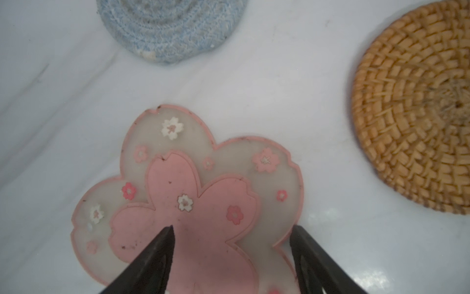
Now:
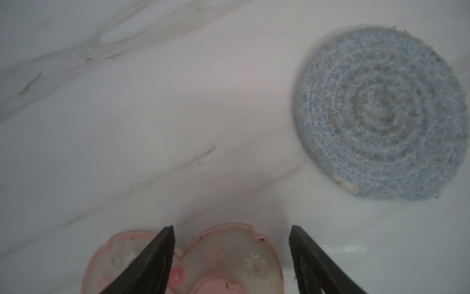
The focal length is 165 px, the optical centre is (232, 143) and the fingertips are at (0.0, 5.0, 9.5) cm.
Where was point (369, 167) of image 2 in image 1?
[161, 31]
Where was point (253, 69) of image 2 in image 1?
out of view
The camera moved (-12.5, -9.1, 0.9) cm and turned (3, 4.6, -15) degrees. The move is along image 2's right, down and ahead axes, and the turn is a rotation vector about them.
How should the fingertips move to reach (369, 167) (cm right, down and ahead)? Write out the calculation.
Match in image 1: (161, 31)
Lens distortion: small
With the camera's turn undone = (161, 31) rotated by (-3, -4.6, 15) degrees = (178, 24)
Parallax in x = 178 - 369 = -191 px
Pixels from centre = 178 - 232 = -54 px
Depth = (focal length × move right - pixels from centre × move ahead) / parallax = (165 × (-12.5) - (-54) × 0.9) / (-191) = (-2062.5 - (-48.6)) / (-191) = -2013.9 / (-191) = 10.5 cm
Right of the camera = (x - centre x) × depth / focal length = (369 - 232) × 10.5 / 165 = 8.7 cm
Down from the camera = (y - centre y) × depth / focal length = (167 - 143) × 10.5 / 165 = 1.5 cm
Offset = (right, down, depth) - fingertips = (8.7, 1.5, 10.5) - (0.0, 5.0, 9.5) = (8.7, -3.5, 1.0) cm
Between the fingers? no
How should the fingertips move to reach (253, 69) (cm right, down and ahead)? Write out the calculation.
Match in image 1: out of view, so can't triangulate
Depth by eye ≈ 11.2 cm
Right of the camera ≈ 1.4 cm
Down from the camera ≈ -4.6 cm
Offset = (right, down, depth) - fingertips = (1.4, -4.6, 11.2) - (0.0, 5.0, 9.5) = (1.4, -9.6, 1.7) cm
Between the fingers? no
